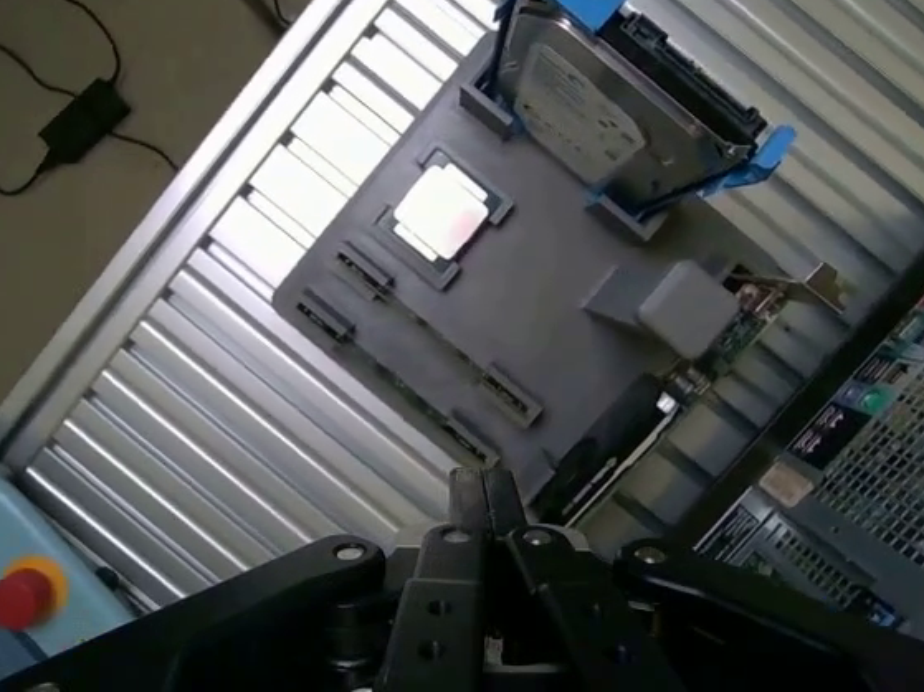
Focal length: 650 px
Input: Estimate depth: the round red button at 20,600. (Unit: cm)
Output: approx. 34.2 centimetres
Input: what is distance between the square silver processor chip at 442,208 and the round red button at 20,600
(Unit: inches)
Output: approx. 12.1 inches
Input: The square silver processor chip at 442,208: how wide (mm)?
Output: approx. 42 millimetres
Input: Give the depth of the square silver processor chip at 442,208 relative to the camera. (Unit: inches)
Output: approx. 14.2 inches
